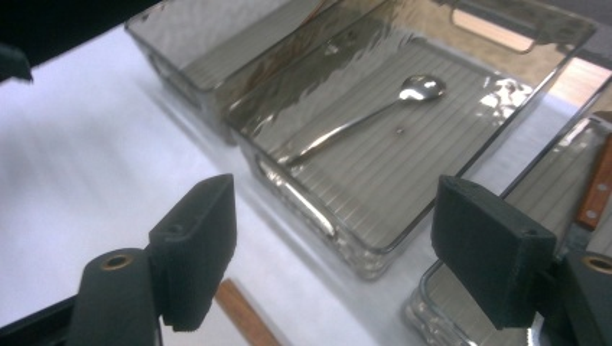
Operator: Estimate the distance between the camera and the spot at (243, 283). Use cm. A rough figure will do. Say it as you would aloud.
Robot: Twenty-four centimetres
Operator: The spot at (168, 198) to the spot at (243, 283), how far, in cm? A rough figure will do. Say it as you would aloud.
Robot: Eleven centimetres
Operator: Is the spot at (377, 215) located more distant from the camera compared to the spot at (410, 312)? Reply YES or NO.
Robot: YES
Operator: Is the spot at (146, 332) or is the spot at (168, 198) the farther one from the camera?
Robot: The spot at (168, 198)
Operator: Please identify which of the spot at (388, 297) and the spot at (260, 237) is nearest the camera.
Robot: The spot at (388, 297)
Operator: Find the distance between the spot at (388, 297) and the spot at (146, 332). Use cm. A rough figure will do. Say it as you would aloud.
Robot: Twenty-one centimetres
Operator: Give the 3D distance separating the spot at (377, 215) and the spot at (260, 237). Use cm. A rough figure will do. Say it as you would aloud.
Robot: Ten centimetres
